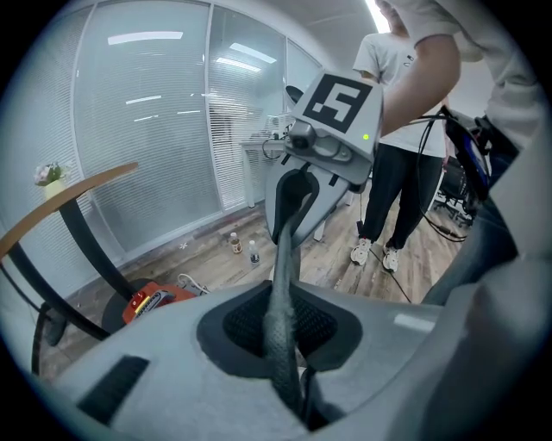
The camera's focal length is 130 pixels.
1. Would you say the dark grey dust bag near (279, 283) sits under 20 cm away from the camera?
yes
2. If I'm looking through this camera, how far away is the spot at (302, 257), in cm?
roughly 92.0 cm
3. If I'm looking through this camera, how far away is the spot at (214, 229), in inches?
roughly 48.4 in
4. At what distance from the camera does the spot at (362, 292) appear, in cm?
roughly 64.6 cm
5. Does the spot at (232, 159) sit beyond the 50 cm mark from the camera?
yes
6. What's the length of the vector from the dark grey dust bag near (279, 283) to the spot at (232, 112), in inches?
roughly 59.0 in
